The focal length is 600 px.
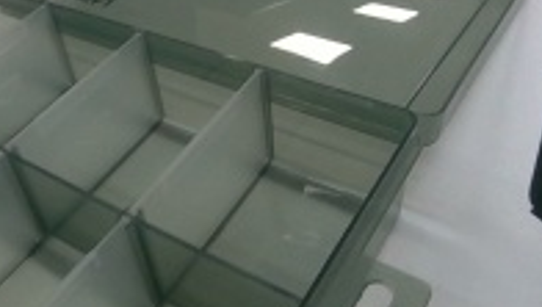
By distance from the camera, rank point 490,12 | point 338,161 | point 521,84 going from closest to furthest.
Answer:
point 338,161, point 521,84, point 490,12

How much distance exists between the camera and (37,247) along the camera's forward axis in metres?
0.190

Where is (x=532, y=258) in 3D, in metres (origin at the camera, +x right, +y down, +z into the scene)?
(0.073, 0.029, 0.183)

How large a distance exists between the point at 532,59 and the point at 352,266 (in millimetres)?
145

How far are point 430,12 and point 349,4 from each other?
35 mm

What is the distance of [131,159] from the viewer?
0.711 ft

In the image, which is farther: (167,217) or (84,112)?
(84,112)

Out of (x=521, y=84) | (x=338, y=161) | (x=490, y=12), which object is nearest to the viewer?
(x=338, y=161)

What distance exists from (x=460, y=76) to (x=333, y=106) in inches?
3.22

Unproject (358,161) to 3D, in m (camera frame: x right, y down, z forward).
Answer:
(0.029, 0.002, 0.210)

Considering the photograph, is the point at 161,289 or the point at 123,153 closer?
the point at 161,289

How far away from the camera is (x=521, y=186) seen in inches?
7.93

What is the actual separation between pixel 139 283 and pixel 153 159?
0.213 feet

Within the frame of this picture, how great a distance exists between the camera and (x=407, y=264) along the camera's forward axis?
0.603ft

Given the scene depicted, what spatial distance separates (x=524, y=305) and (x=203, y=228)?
3.54 inches

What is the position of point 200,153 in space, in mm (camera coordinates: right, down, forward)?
(-20, 0, 166)

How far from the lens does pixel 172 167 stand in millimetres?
157

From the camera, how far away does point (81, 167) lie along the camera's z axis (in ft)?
0.649

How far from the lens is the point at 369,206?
0.145m

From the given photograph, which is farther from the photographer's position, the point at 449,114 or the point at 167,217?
the point at 449,114

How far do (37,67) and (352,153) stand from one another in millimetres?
124

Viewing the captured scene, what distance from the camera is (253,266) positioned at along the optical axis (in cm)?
18.4

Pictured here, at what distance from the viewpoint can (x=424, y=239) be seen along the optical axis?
19.0cm
